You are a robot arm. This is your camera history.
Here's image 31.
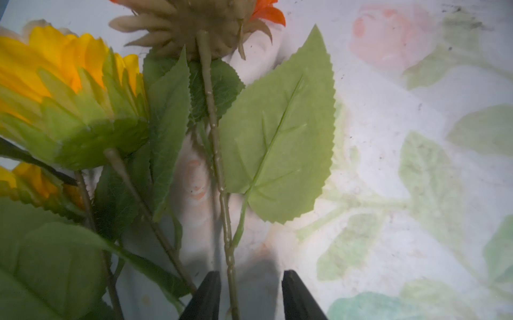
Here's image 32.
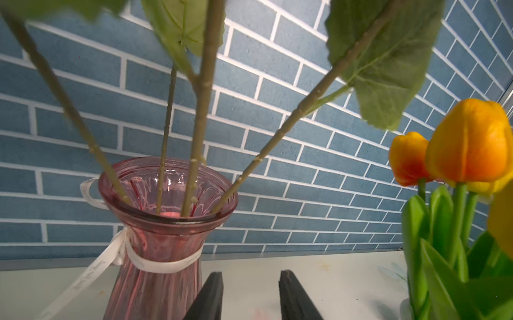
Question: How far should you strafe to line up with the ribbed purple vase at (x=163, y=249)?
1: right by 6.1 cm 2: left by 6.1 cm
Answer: 2

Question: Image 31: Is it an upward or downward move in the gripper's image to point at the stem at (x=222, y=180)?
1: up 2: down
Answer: 1

